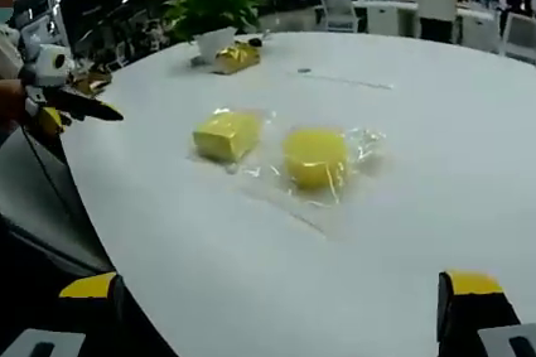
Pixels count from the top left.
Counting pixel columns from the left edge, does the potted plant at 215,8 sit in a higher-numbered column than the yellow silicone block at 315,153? No
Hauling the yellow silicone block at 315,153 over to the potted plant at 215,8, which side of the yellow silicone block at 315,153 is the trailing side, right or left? Right
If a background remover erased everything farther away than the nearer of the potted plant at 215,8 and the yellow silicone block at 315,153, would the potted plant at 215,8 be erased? Yes
